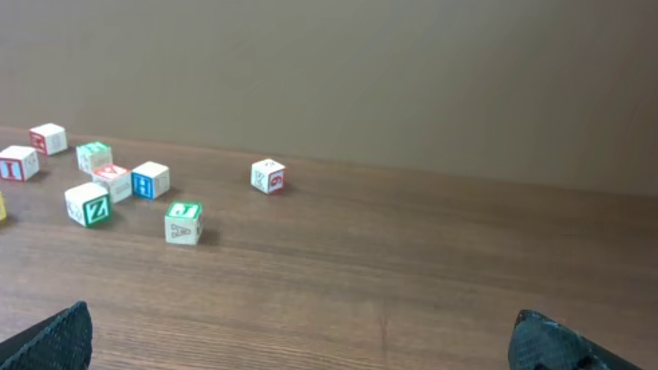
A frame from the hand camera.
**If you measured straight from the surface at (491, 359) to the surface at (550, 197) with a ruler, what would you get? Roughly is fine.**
36 cm

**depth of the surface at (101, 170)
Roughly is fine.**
47 cm

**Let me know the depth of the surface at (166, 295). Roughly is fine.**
36 cm

